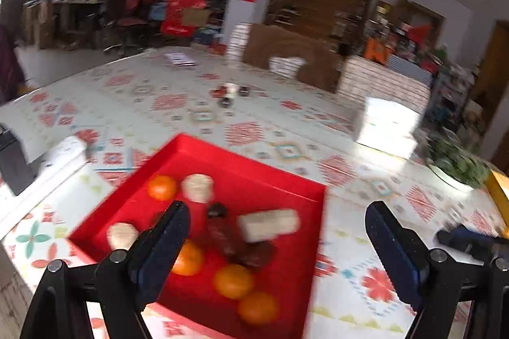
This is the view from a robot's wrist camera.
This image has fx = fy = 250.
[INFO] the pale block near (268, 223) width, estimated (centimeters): 3
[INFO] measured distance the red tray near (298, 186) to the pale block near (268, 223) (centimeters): 10
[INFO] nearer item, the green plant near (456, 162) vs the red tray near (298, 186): red tray
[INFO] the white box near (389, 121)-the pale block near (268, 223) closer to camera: pale block
